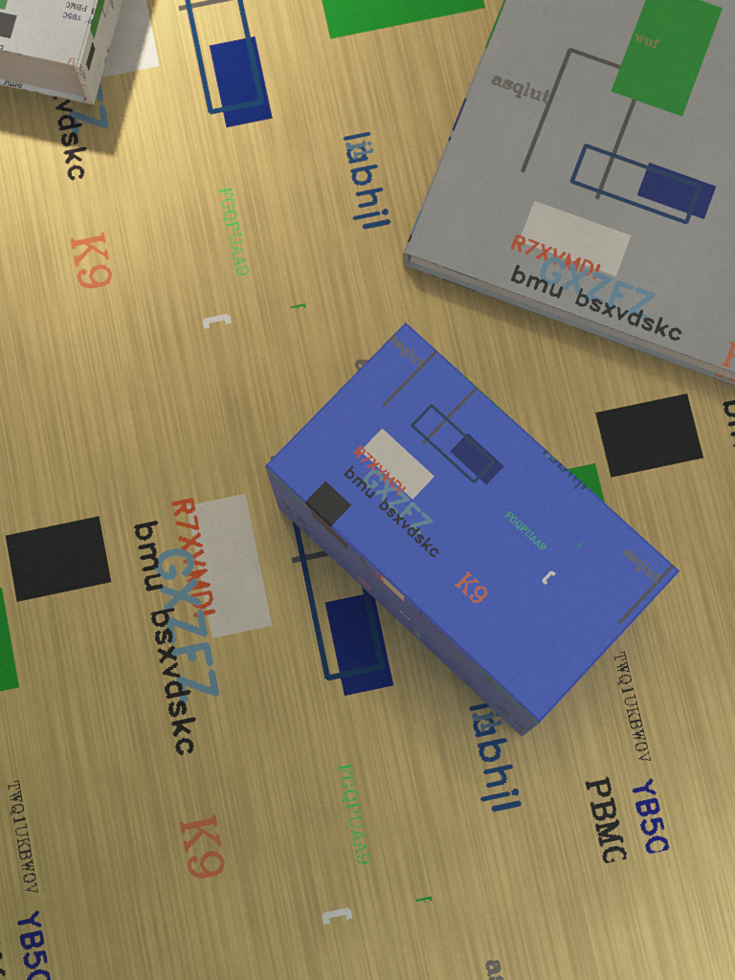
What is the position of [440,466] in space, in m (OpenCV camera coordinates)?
(0.024, -0.008, 0.596)

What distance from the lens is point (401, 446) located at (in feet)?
1.961

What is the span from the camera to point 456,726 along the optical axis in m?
0.656

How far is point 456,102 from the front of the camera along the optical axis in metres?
0.703

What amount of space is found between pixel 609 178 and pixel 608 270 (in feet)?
0.120

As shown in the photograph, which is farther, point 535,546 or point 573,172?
point 573,172

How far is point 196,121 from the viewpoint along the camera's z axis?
703mm

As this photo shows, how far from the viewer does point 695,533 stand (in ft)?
2.196

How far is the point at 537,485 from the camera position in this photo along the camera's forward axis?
0.595 m

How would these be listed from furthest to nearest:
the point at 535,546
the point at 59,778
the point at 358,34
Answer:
the point at 358,34, the point at 59,778, the point at 535,546

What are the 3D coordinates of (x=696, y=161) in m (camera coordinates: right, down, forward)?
(0.125, -0.125, 0.681)

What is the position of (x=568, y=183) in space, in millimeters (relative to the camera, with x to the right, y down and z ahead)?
(76, -116, 680)

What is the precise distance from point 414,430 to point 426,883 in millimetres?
168

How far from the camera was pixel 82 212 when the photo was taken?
0.696m

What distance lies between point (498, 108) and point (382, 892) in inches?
11.70

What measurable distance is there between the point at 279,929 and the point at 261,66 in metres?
0.331

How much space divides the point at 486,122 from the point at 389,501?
0.175 metres

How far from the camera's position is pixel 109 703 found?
65.9 centimetres

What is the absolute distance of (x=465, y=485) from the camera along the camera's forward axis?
0.595 m

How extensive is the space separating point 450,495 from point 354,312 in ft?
0.395

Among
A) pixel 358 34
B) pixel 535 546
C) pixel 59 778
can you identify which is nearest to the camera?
pixel 535 546

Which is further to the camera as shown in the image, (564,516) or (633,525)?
(633,525)
